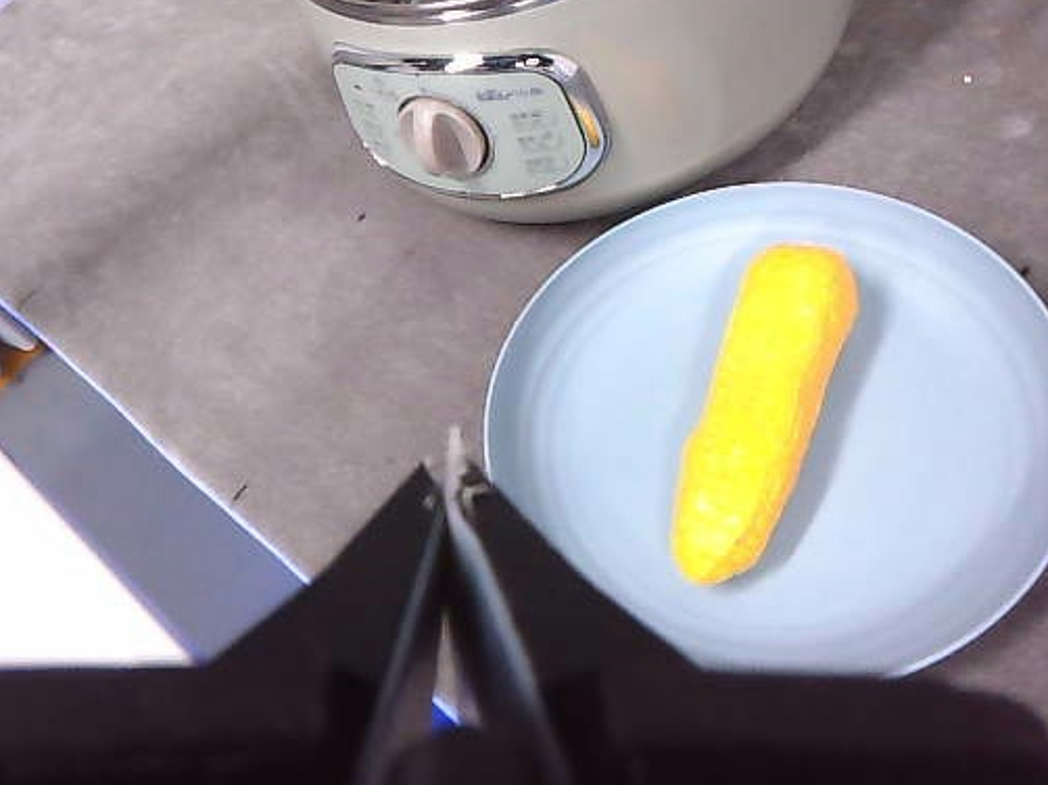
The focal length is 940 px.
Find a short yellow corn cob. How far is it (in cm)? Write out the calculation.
Position in the image: (796, 305)
Edges: (700, 581), (817, 246)
Apparent span = √((817 − 700)² + (581 − 246)²) = 355 px
Physical span ≈ 12.7 cm
Depth = focal length × physical span ÷ apparent span = 940 × 12.7 ÷ 355 = 33.6 cm
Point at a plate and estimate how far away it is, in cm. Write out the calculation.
Position in the image: (925, 518)
Edges: (582, 249), (1019, 598)
Apparent span = √((1019 − 582)² + (598 − 249)²) = 559 px
Physical span ≈ 19.7 cm
Depth = focal length × physical span ÷ apparent span = 940 × 19.7 ÷ 559 = 33.1 cm
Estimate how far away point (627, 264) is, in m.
0.40
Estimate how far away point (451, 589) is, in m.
0.11
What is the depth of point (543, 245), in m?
0.44
